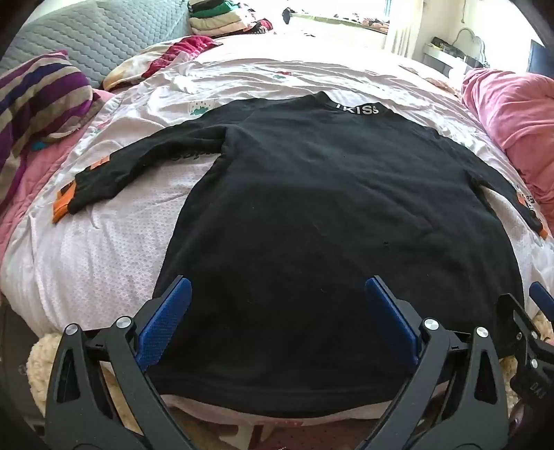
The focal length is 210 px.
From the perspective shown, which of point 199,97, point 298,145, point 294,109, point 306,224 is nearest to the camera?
point 306,224

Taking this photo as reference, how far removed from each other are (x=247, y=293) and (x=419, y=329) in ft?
0.380

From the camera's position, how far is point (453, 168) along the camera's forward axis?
0.256m

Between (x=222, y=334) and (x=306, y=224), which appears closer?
(x=222, y=334)

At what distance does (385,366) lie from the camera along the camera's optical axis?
116 mm

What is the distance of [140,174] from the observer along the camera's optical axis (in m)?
0.236

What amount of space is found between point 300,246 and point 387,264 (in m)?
0.078

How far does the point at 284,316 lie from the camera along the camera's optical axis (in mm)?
141

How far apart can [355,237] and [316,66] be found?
0.605 meters

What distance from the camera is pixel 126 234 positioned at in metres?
0.180

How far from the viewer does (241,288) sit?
149mm

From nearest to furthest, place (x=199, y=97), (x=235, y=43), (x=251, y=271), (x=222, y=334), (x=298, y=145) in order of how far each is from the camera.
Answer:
1. (x=222, y=334)
2. (x=251, y=271)
3. (x=298, y=145)
4. (x=199, y=97)
5. (x=235, y=43)

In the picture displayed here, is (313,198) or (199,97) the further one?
(199,97)

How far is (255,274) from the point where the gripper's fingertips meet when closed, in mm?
29

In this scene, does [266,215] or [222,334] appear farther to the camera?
[266,215]

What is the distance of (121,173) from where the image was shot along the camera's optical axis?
231mm

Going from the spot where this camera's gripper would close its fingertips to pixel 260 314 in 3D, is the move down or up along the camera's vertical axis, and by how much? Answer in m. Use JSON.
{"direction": "down", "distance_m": 0.031}

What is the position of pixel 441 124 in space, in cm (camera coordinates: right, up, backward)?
(39.9, 23.3, -36.3)

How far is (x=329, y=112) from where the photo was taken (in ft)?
1.118

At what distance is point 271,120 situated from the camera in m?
0.303

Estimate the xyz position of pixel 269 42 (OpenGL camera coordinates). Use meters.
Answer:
(-0.044, 1.041, -0.922)

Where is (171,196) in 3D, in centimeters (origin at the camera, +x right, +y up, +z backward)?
(-11.3, 2.6, -21.0)

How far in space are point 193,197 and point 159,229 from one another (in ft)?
0.155

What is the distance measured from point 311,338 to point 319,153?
0.694ft

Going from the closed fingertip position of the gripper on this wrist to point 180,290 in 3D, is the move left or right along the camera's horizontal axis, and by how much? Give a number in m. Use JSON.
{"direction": "left", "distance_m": 0.050}

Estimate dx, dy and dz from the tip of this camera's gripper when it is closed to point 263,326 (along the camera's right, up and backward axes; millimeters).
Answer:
(-9, -39, -7)

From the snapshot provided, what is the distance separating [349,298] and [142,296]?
0.546ft
